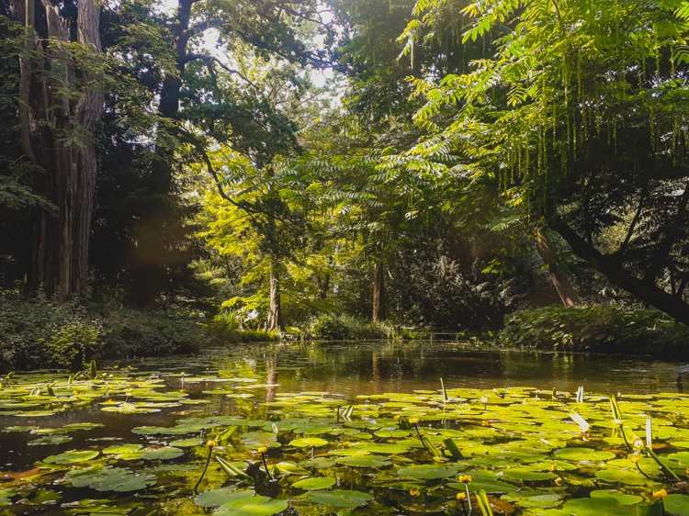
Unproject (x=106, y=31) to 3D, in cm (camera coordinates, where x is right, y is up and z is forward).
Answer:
(-611, 581, 1073)

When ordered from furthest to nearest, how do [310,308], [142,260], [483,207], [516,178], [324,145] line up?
1. [310,308]
2. [324,145]
3. [142,260]
4. [483,207]
5. [516,178]

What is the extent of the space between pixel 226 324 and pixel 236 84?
33.5ft

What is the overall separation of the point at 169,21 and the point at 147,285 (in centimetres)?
792

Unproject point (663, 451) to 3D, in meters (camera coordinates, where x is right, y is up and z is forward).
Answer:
(1.52, -0.92, 2.00)

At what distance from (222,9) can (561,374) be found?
13.0m

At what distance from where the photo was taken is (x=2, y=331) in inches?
224

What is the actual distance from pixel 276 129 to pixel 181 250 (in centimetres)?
444

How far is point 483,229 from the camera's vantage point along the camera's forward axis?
15.7 metres

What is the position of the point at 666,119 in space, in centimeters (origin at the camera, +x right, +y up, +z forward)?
(332, 143, 432)

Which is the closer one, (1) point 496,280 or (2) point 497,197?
(2) point 497,197

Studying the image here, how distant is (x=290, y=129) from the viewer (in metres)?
12.1

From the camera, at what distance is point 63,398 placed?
3.33 meters

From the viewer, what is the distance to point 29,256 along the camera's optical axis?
948 centimetres

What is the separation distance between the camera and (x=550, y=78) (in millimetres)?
4484

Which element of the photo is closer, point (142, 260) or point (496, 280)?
point (142, 260)

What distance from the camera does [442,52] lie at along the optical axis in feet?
29.1

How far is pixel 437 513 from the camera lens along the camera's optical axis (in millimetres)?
1344

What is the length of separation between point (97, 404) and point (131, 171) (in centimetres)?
946

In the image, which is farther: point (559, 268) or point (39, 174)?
point (39, 174)

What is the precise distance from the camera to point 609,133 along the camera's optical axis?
4578 millimetres

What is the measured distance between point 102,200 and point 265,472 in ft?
37.3

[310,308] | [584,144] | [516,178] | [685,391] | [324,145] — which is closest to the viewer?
[685,391]
